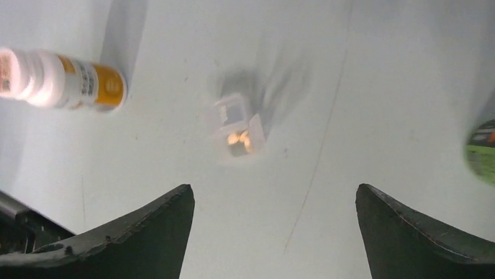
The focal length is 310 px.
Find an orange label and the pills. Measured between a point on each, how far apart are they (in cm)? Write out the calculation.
Orange label: pixel (110, 85), depth ≈ 31.3 cm
Pills: pixel (239, 138), depth ≈ 29.0 cm
Difference in the image plane ≈ 14.5 cm
Depth difference = 31.3 − 29.0 = 2.3 cm
Distance = √(difference in the image plane² + depth difference²) = √(14.5² + 2.3²) = 14.7 cm
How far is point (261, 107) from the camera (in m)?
0.286
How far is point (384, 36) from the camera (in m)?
0.249
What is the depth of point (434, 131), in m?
0.240
